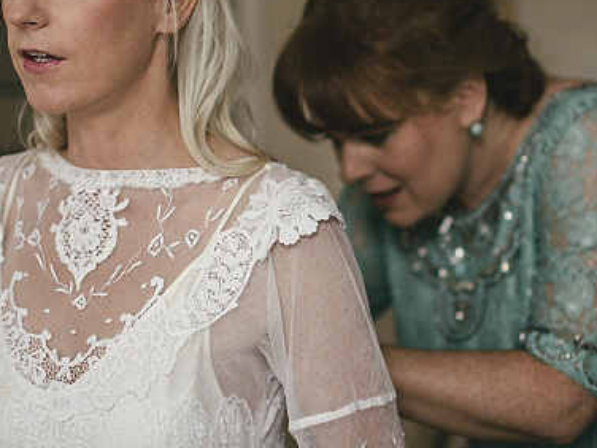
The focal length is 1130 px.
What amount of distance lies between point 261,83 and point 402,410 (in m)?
2.71

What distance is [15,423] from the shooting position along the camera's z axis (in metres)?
1.24

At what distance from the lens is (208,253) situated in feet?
3.92

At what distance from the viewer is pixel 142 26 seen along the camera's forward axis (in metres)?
1.24

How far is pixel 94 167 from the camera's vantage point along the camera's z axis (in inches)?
52.3

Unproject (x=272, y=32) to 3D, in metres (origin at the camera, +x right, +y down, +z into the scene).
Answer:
(-0.09, -0.65, 3.84)

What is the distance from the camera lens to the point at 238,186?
124 centimetres

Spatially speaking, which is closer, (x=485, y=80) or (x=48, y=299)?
(x=48, y=299)

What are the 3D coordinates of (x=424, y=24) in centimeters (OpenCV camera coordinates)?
(16, -25, 140)

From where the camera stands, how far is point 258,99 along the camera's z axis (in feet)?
12.8

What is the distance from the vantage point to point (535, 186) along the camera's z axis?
1.48 m

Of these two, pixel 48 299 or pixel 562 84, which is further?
pixel 562 84

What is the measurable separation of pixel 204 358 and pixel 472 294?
1.73ft

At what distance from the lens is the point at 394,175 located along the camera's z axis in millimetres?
1486

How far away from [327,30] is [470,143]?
258 millimetres

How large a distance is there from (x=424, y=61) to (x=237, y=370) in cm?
47

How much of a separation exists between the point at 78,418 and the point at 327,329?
275mm

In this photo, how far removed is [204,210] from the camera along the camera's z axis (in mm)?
1231

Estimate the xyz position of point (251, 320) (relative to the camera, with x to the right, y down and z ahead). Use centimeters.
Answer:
(-5, 10, 118)

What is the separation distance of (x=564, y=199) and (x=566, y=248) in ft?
0.21
